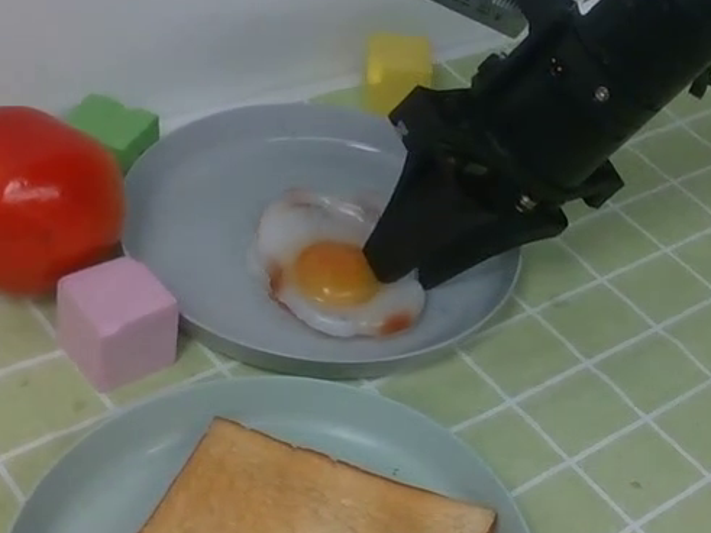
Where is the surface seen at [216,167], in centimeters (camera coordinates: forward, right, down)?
(68.2, -7.0, -5.1)

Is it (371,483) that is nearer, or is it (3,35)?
(371,483)

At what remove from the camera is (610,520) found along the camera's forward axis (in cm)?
55.4

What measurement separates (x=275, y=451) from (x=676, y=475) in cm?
18.8

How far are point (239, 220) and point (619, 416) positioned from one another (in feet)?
0.695

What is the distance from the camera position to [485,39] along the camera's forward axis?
0.800 metres

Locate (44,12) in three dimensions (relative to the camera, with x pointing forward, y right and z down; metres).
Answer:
(0.619, -0.141, -0.116)

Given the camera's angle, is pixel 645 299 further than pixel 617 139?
Yes

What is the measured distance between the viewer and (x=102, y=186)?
0.572 metres

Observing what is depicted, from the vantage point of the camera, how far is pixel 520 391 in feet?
1.996

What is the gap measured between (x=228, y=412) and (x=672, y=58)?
23.5 cm

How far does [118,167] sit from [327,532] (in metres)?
0.200

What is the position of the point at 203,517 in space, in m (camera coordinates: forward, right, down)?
(0.477, -0.053, 0.089)

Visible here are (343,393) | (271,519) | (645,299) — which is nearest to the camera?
(271,519)

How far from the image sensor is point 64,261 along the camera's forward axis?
0.569 m

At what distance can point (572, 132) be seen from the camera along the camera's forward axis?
0.532 meters

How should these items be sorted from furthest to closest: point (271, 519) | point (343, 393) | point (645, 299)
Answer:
1. point (645, 299)
2. point (343, 393)
3. point (271, 519)

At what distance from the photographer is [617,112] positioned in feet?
1.713

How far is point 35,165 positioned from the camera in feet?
1.820

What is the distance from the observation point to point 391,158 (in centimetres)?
71.2

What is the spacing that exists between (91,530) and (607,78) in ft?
0.868

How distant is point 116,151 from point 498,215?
0.615 ft

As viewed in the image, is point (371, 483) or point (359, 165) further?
point (359, 165)
